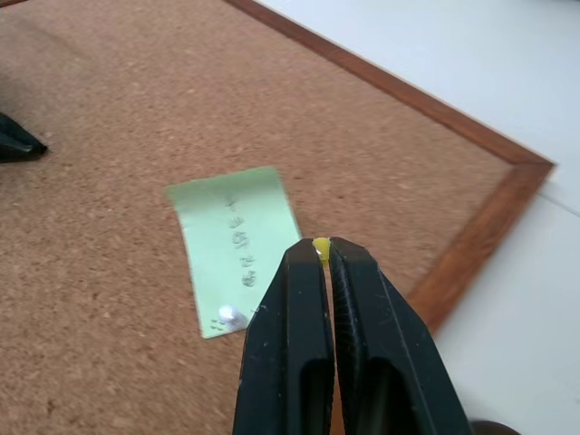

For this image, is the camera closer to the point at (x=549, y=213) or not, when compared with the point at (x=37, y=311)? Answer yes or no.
no
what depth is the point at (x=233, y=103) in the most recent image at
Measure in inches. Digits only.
8.8
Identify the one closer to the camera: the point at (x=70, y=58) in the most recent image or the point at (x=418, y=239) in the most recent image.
point at (x=418, y=239) in the most recent image
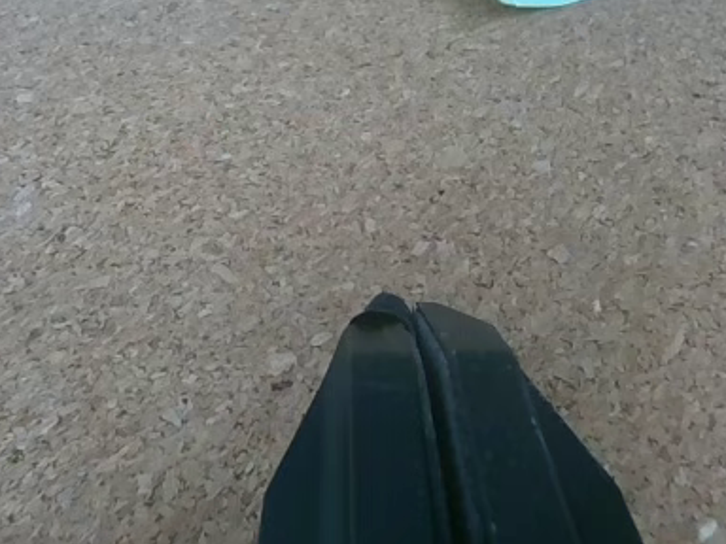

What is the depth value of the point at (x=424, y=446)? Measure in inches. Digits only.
2.7
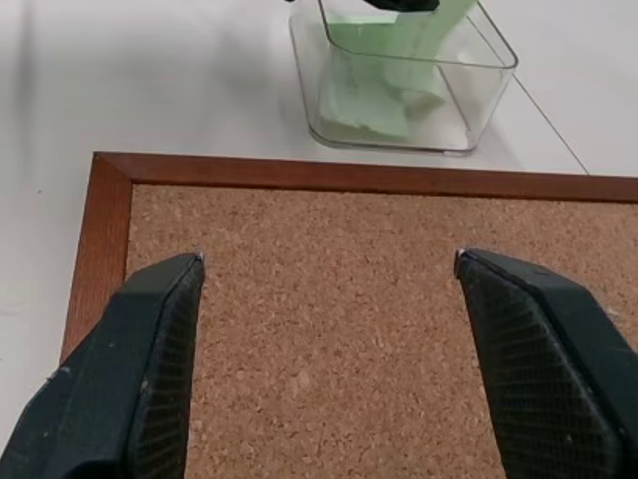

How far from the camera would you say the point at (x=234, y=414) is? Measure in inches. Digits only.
7.7
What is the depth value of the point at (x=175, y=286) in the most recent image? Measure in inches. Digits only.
3.2
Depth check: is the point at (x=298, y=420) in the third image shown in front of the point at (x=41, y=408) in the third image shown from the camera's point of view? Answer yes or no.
no
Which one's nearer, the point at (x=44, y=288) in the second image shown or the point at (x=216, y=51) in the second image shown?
point at (x=44, y=288) in the second image shown
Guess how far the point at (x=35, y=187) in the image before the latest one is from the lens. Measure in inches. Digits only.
5.1
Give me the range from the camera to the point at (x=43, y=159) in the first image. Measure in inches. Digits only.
7.4
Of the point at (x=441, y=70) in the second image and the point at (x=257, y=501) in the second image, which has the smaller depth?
point at (x=257, y=501) in the second image
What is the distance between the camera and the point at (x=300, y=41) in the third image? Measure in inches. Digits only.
14.2
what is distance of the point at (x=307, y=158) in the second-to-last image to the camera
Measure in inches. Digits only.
5.4
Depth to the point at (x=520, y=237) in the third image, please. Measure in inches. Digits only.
11.1
